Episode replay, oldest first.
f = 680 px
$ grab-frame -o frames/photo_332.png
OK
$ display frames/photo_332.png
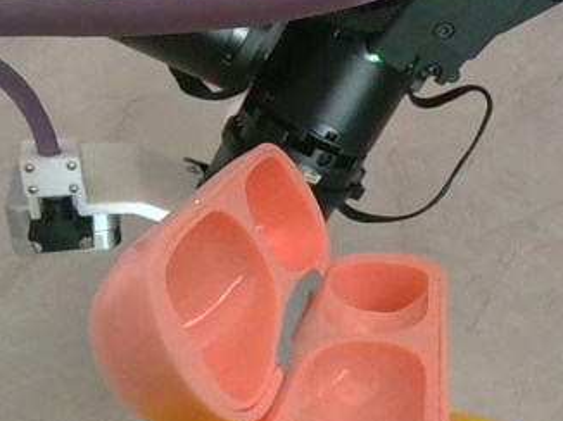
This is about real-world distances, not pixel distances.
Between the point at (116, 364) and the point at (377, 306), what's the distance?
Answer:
5.1 cm.
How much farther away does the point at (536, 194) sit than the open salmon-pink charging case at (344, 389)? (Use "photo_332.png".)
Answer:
36.6 cm.
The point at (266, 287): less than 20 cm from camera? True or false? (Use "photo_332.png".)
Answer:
True.
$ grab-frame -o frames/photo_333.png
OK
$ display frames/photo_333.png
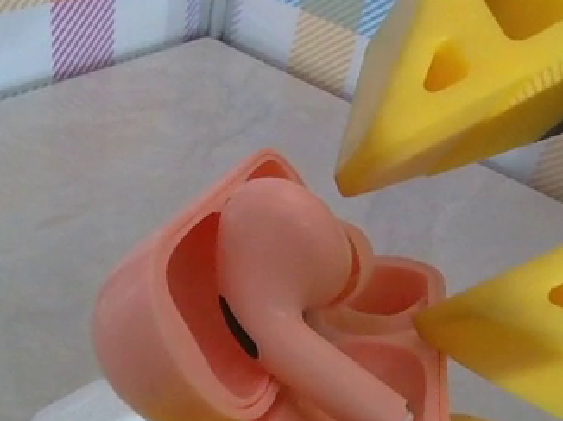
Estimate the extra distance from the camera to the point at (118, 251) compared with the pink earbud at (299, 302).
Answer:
47.0 cm.
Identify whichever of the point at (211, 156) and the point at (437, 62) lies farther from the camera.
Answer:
The point at (211, 156).
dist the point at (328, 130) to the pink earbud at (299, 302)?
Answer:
70.6 cm.
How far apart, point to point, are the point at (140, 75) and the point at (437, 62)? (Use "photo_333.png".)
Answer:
75.4 cm.
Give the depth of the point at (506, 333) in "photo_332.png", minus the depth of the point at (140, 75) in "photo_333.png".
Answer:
-42.6 cm.
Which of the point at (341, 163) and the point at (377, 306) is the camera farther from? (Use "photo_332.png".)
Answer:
The point at (341, 163).
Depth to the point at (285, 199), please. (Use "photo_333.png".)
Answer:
7.2 cm.
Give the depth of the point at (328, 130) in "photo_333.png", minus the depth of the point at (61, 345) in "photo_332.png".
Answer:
40.7 cm.
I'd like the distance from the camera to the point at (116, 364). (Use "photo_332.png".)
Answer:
6.7 cm.
